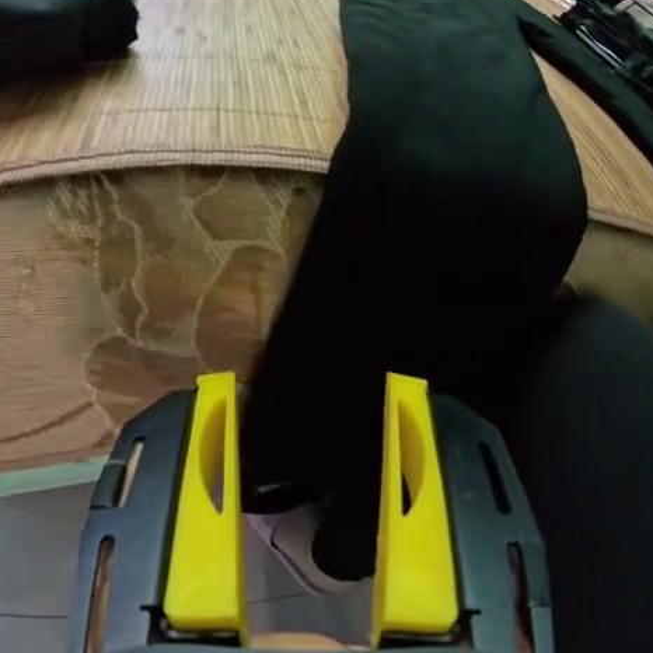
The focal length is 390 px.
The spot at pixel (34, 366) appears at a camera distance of 170 mm.
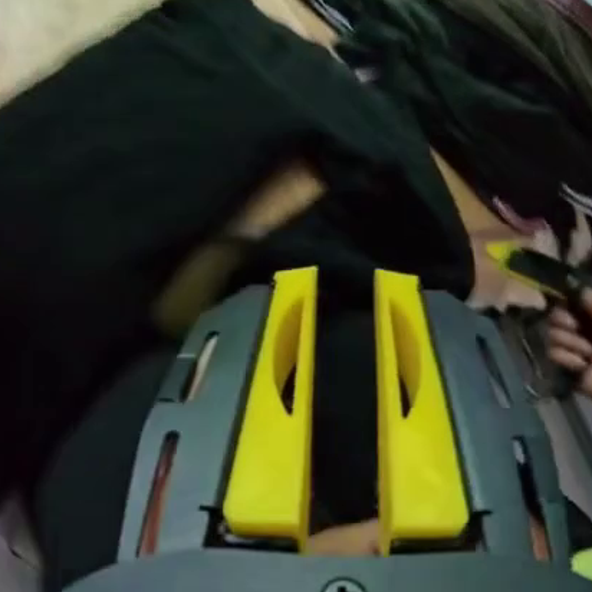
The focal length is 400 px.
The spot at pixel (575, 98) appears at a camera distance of 734 mm.
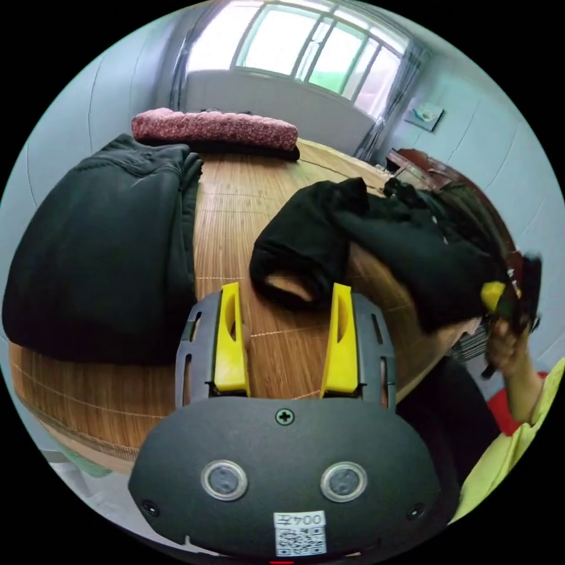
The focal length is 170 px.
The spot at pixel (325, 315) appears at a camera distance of 203 mm.
